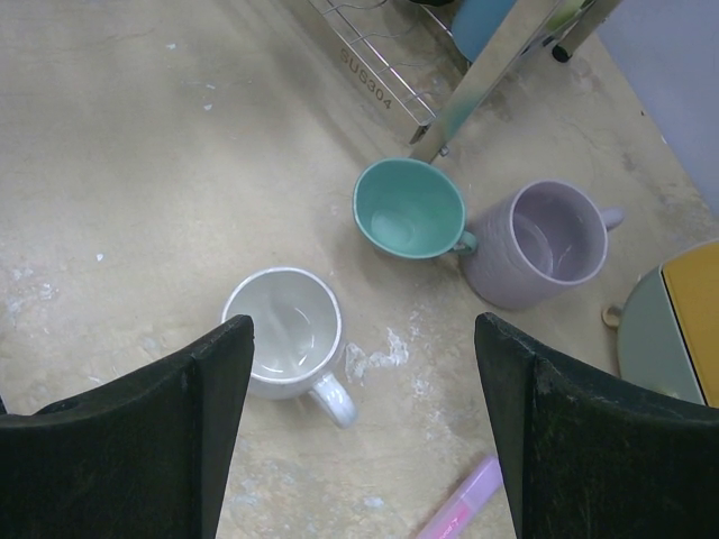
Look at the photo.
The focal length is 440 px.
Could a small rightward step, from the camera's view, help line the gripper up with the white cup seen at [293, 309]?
no

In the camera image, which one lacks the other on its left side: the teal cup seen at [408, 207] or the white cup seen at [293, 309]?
the white cup

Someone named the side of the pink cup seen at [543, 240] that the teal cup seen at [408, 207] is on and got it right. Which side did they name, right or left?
left

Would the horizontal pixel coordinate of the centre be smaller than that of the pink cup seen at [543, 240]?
yes

